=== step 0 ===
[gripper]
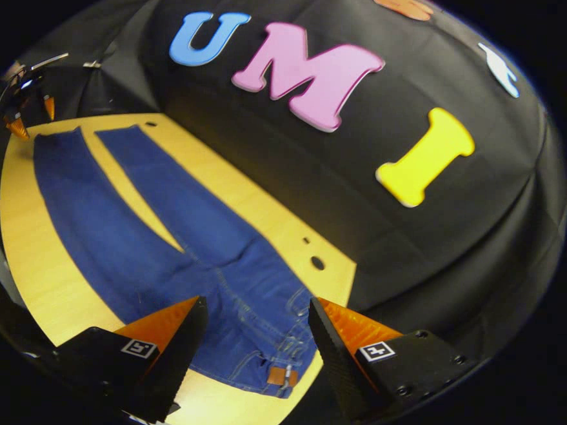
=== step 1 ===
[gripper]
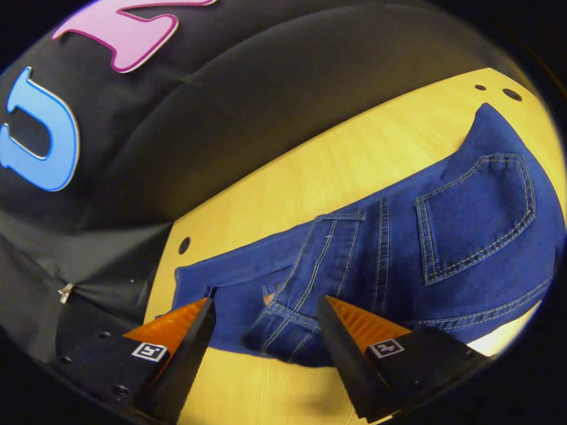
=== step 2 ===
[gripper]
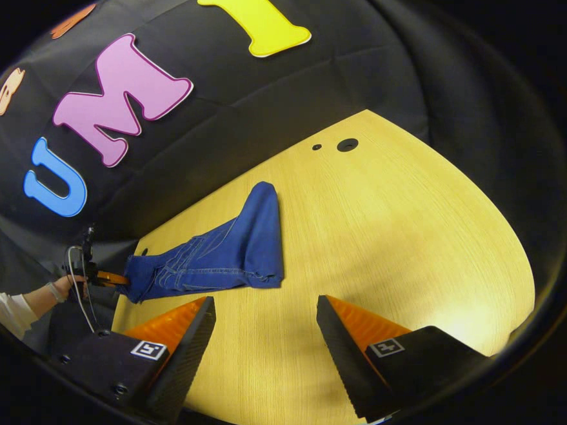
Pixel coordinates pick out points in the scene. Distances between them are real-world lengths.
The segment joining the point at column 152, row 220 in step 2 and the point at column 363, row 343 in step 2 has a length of 844 millimetres.
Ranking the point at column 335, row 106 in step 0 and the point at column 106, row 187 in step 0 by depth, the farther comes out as the point at column 335, row 106 in step 0.
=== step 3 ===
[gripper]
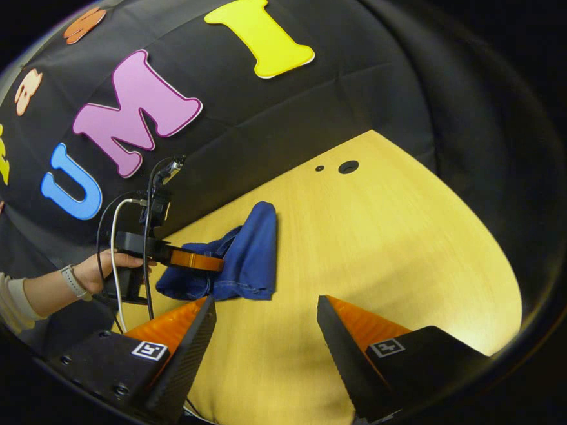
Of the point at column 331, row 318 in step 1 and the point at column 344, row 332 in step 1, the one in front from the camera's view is the point at column 344, row 332 in step 1.
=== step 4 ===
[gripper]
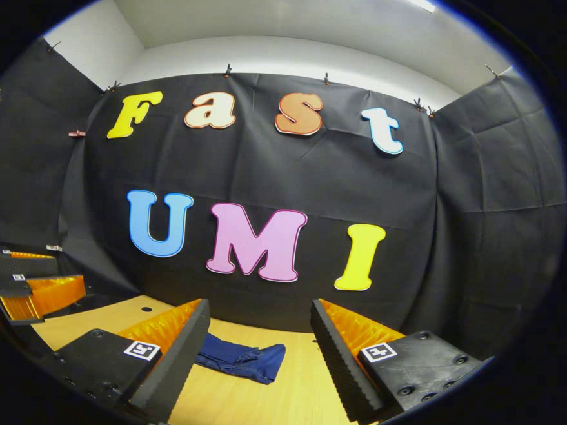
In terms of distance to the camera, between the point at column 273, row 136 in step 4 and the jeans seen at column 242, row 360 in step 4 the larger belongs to the point at column 273, row 136 in step 4.
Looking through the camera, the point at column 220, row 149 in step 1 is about 356 millimetres away.
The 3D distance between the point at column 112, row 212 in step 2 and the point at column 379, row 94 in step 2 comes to 1027 millimetres.
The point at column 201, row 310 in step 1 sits 119 millimetres from the camera.
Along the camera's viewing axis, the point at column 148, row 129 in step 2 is 407 millimetres out.
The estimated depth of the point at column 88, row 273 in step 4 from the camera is 669 millimetres.
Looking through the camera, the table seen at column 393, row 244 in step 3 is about 275 millimetres away.
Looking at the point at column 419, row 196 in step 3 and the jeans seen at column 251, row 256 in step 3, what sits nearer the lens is the point at column 419, row 196 in step 3.
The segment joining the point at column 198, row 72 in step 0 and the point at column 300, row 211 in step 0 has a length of 622 millimetres.
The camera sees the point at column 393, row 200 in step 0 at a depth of 499 millimetres.
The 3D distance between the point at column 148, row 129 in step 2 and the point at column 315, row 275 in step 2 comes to 537 millimetres.
